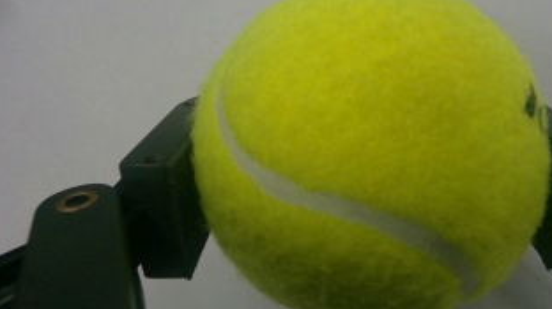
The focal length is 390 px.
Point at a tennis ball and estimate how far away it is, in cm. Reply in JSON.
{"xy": [372, 154], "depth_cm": 5.5}
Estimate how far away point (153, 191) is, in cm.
7.2
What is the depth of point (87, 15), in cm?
20.9
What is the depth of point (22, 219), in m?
0.173
